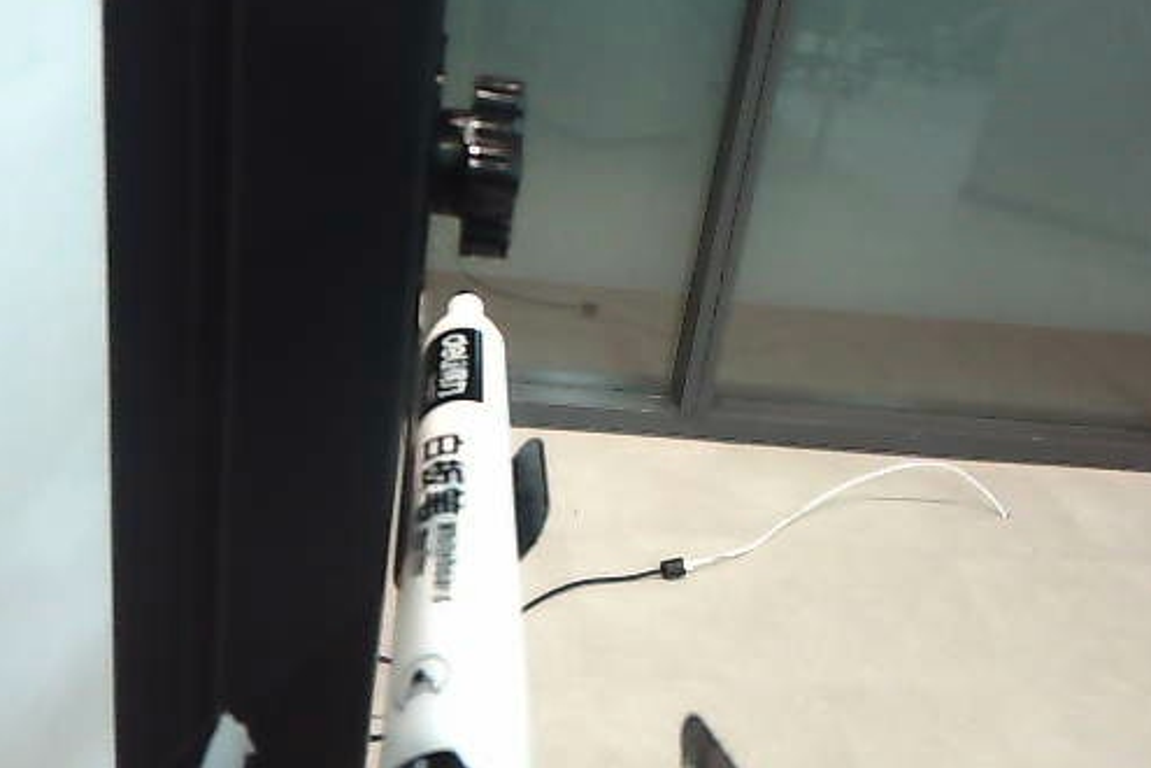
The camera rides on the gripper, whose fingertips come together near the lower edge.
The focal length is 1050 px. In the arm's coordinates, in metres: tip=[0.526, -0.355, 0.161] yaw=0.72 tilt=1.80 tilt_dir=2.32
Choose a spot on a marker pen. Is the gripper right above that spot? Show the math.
Marker pen: pixel (456, 559)
Where the gripper would land: (459, 760)
Error right in the picture ~ -0.004 m
Error up in the picture ~ 0.029 m
Picture right, in the arm's axes = (cos(yaw), sin(yaw)) = (cos(0.72), sin(0.72)) = (0.752, 0.659)
Picture up, in the arm's axes = (-sin(yaw), cos(yaw)) = (-0.659, 0.752)
Move = error right * picture right + error up * picture up = -0.004 * (0.752, 0.659) + 0.029 * (-0.659, 0.752) = (-0.022, 0.019) m
Target = tip + move = (0.526, -0.355) + (-0.022, 0.019) = (0.504, -0.336) m
Distance to move = sqrt((-0.022)**2 + 0.019**2) = 0.029 m
Lined up (within 0.02 m)? 0.029 >= 0.02, so no
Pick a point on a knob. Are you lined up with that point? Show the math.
Knob: pixel (480, 161)
Where the gripper would land: (459, 760)
Error right in the picture ~ -0.007 m
Error up in the picture ~ 0.039 m
Picture right, in the arm's axes = (cos(yaw), sin(yaw)) = (cos(0.72), sin(0.72)) = (0.752, 0.659)
Picture up, in the arm's axes = (-sin(yaw), cos(yaw)) = (-0.659, 0.752)
Move = error right * picture right + error up * picture up = -0.007 * (0.752, 0.659) + 0.039 * (-0.659, 0.752) = (-0.031, 0.025) m
Target = tip + move = (0.526, -0.355) + (-0.031, 0.025) = (0.495, -0.330) m
Distance to move = sqrt((-0.031)**2 + 0.025**2) = 0.040 m
Lined up (within 0.02 m)? 0.040 >= 0.02, so no
